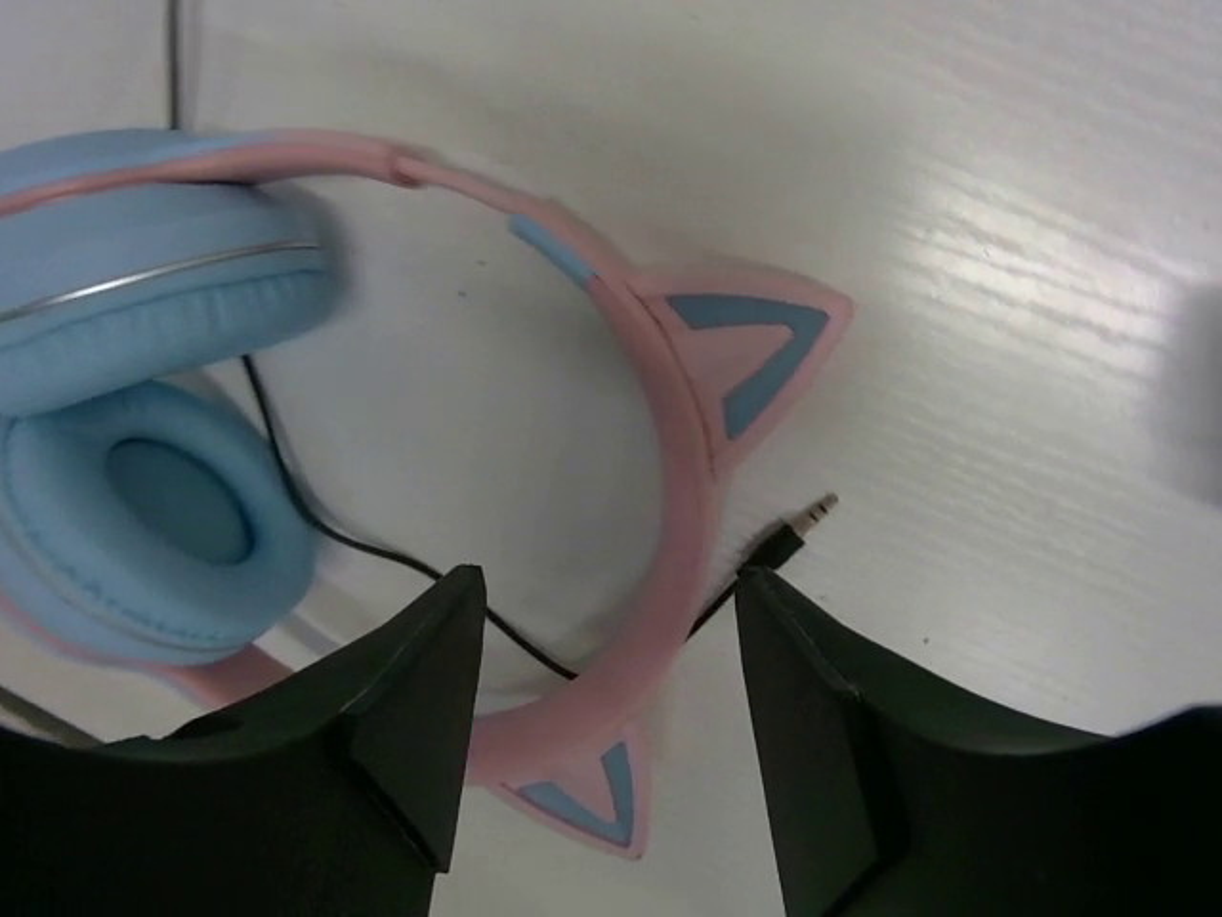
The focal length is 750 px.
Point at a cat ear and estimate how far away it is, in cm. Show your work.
Pixel: (753, 333)
Edge pixels: (686, 372), (846, 299)
Size in pixels = √((846 − 686)² + (372 − 299)²) = 176 px
Real size ≈ 4.1 cm
Depth = focal length × real size / size in pixels = 750 × 4.1 / 176 = 17.5 cm
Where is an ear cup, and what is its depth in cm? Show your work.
Pixel: (172, 277)
Edge pixels: (121, 189), (174, 369)
Size in pixels = √((174 − 121)² + (369 − 189)²) = 188 px
Real size ≈ 4.0 cm
Depth = focal length × real size / size in pixels = 750 × 4.0 / 188 = 16.0 cm
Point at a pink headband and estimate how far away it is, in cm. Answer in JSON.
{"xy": [562, 755], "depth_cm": 21.7}
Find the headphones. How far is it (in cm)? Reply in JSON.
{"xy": [159, 545], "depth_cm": 19.3}
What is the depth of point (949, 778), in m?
0.054
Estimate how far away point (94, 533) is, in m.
0.183
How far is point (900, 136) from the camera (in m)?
0.173
